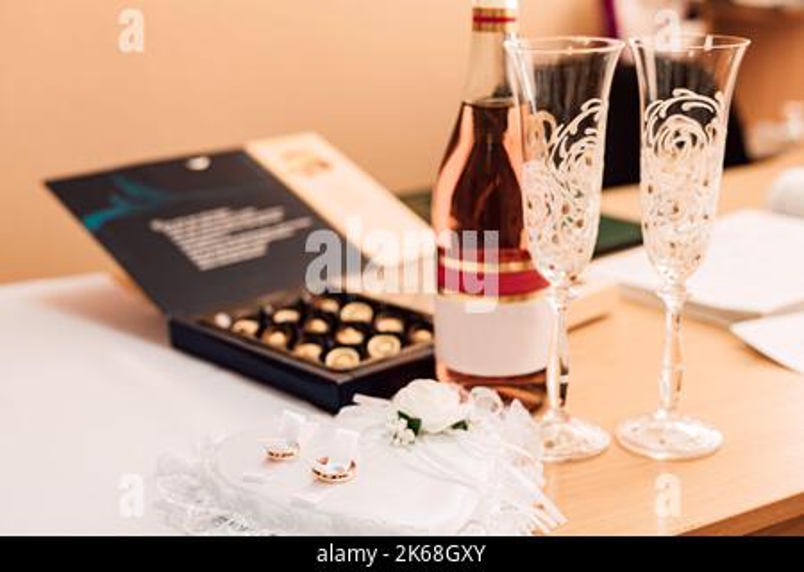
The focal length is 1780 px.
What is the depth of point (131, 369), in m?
1.213
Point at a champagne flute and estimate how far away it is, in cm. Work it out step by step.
Location: (681, 206)
Opposite edges: (667, 456), (688, 38)
Apparent span = sqrt((688 - 667)**2 + (456 - 38)**2) = 419 px
Physical span ~ 23.8 cm
Distance = focal length * physical span / apparent span = 1780 * 23.8 / 419 = 101.1 cm
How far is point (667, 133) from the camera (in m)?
1.012
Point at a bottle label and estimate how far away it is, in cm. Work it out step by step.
Location: (492, 313)
Opposite edges: (472, 251), (511, 376)
Apparent span = sqrt((511 - 472)**2 + (376 - 251)**2) = 131 px
Physical span ~ 7.8 cm
Distance = focal length * physical span / apparent span = 1780 * 7.8 / 131 = 106.0 cm
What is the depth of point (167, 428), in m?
1.094
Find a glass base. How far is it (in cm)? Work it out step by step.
Location: (669, 437)
Opposite edges: (617, 433), (722, 442)
Apparent span = sqrt((722 - 617)**2 + (442 - 433)**2) = 105 px
Physical span ~ 6.2 cm
Distance = focal length * physical span / apparent span = 1780 * 6.2 / 105 = 105.1 cm
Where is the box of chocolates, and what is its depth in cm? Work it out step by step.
Location: (258, 263)
Opposite edges: (50, 181), (433, 370)
Apparent span = sqrt((433 - 50)**2 + (370 - 181)**2) = 427 px
Physical span ~ 31.6 cm
Distance = focal length * physical span / apparent span = 1780 * 31.6 / 427 = 131.7 cm
